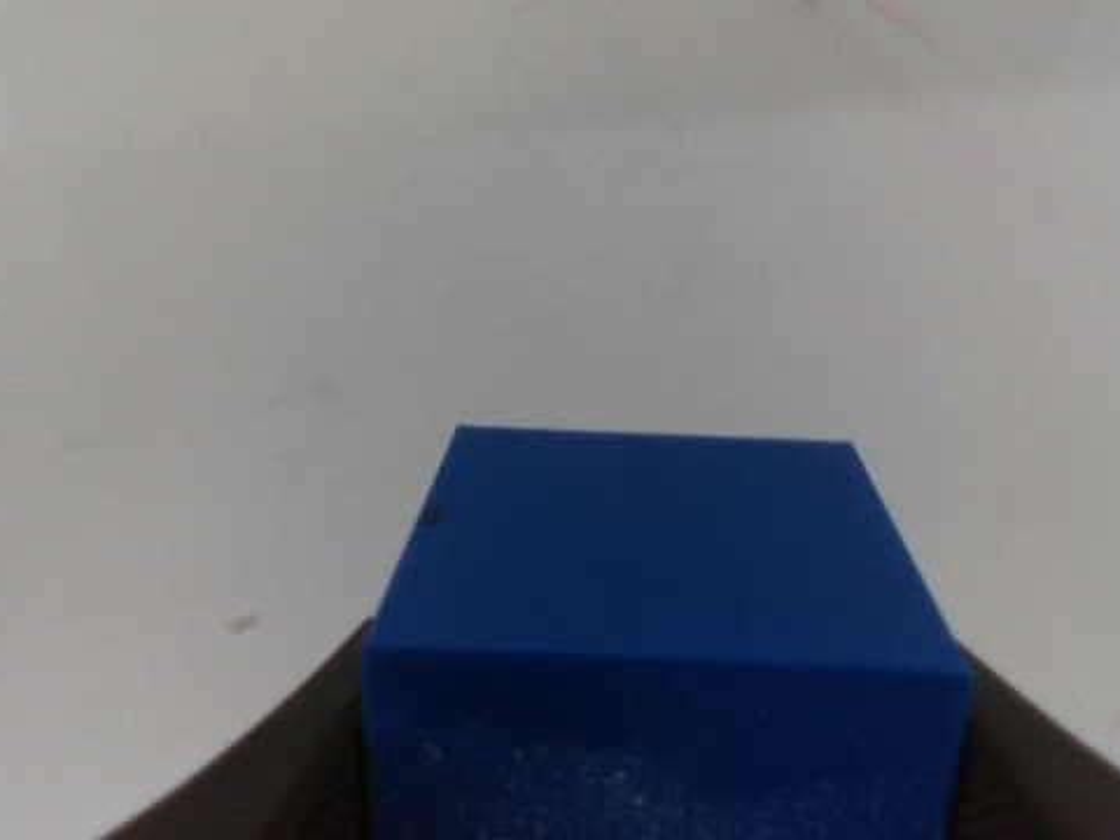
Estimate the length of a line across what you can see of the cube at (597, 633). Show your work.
Physical span ~ 5.3 cm
Edge pixels: (369, 633), (950, 633)
Span in the image = 950 - 369 = 581 px
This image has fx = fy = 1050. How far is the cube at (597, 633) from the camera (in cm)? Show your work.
Depth = focal length * physical span / span in the image = 1050 * 5.3 / 581 = 9.6 cm
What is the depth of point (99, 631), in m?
0.246
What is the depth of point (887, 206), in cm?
22.7
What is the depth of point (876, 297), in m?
0.231
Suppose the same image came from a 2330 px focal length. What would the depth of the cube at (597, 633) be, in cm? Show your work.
Depth = focal length * physical span / span in the image = 2330 * 5.3 / 581 = 21.3 cm
